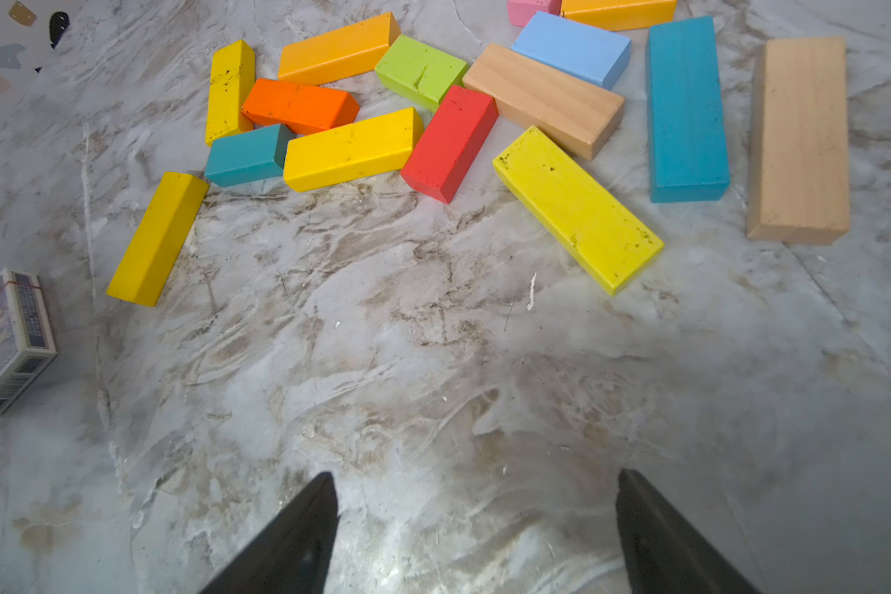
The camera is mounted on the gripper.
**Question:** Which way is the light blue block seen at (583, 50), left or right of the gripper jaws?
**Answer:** right

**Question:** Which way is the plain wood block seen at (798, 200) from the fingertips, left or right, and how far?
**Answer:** right: 12.7 cm

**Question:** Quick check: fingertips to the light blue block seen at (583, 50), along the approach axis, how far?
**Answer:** 16.3 cm

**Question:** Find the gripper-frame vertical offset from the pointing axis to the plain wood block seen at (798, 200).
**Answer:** up: 5.3 cm

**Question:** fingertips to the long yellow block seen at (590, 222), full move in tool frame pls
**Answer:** right: 5.0 cm, up: 4.0 cm and forward: 9.7 cm

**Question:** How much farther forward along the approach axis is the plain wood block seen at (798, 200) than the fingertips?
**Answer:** 8.1 cm

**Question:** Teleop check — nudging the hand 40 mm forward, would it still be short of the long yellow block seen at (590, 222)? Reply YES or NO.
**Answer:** YES

